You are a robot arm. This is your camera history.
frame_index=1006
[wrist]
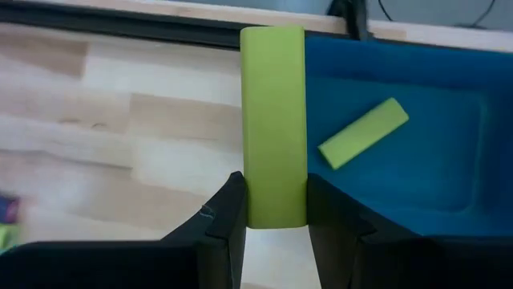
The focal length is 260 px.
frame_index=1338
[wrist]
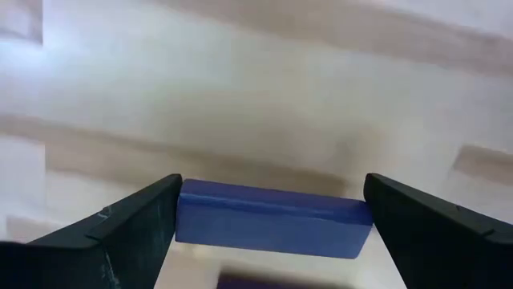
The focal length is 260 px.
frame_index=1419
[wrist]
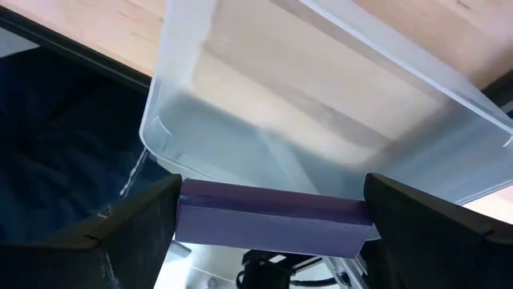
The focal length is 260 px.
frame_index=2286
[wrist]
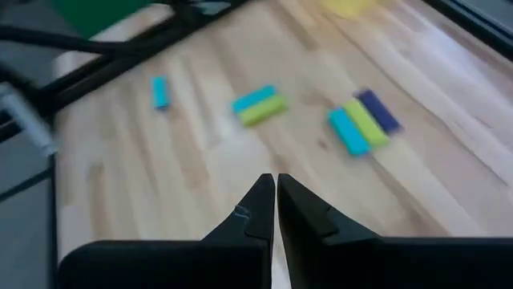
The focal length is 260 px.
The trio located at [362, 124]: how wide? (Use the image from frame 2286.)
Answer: Approximately 7.8 cm
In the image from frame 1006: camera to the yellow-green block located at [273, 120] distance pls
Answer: Approximately 9.6 cm
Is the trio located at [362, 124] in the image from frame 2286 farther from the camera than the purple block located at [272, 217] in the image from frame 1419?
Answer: Yes
